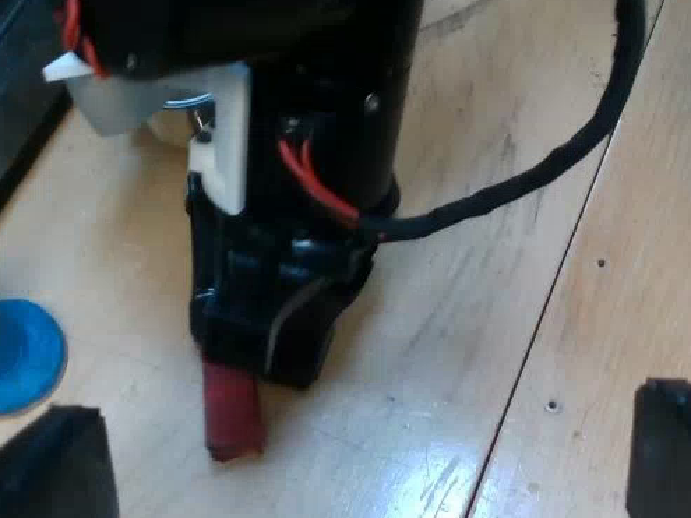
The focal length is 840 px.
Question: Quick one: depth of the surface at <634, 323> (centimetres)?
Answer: 36.5 cm

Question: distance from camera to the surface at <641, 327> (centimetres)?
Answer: 36.4 cm

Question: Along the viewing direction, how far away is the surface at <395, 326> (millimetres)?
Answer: 370 mm

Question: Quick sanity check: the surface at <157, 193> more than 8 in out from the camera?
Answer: yes

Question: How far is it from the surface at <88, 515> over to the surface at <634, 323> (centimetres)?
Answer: 30.1 cm

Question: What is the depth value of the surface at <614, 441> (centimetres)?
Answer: 34.3 cm

